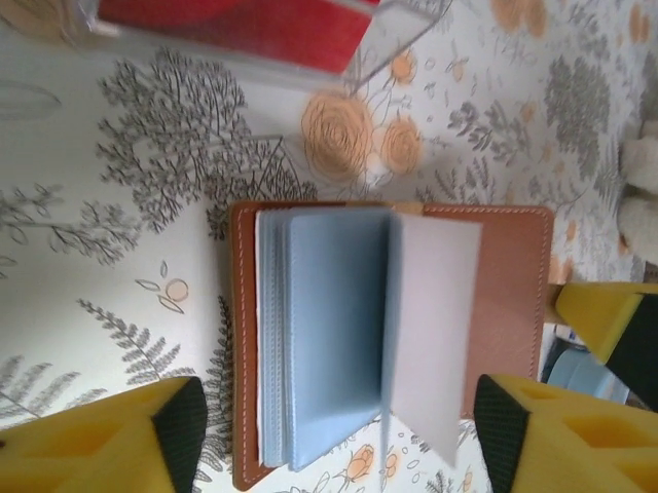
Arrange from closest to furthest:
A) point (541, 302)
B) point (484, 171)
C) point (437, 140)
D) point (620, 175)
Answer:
point (541, 302) < point (437, 140) < point (484, 171) < point (620, 175)

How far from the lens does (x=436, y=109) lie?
0.701 feet

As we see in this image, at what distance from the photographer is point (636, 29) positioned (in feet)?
1.40

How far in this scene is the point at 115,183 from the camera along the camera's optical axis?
11.8cm

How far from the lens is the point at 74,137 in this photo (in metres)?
0.11

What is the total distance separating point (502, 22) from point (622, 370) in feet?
0.69

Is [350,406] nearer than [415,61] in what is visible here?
Yes

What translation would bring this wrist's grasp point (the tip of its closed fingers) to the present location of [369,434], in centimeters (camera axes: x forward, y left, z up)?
(11.2, -1.7, -6.3)

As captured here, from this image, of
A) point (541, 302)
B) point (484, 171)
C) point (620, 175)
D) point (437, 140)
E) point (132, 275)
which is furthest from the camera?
point (620, 175)

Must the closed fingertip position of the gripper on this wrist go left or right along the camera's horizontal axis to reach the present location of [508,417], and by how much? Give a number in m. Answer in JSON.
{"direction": "right", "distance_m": 0.032}

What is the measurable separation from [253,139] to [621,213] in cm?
47.1

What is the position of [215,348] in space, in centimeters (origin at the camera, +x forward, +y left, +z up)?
(14.4, 4.2, -3.7)

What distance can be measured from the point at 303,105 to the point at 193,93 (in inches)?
1.75

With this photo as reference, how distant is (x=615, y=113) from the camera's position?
1.349 ft

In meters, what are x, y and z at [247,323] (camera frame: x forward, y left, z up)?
(0.133, 0.028, -0.025)

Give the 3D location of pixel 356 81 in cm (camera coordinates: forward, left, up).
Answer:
(17.3, -1.0, 7.2)

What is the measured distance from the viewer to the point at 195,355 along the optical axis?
140 mm

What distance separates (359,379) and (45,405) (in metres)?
0.10

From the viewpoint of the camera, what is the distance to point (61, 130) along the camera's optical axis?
0.353ft

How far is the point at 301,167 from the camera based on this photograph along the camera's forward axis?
161mm

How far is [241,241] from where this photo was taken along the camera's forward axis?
5.09 inches

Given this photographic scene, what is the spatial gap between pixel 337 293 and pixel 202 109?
78mm

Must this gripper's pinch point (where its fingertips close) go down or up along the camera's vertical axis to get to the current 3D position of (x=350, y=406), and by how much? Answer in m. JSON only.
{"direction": "down", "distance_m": 0.029}

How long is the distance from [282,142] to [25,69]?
0.260 ft

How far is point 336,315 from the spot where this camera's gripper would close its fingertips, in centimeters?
5.2

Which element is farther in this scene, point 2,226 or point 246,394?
point 246,394

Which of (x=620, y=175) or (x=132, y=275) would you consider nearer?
(x=132, y=275)
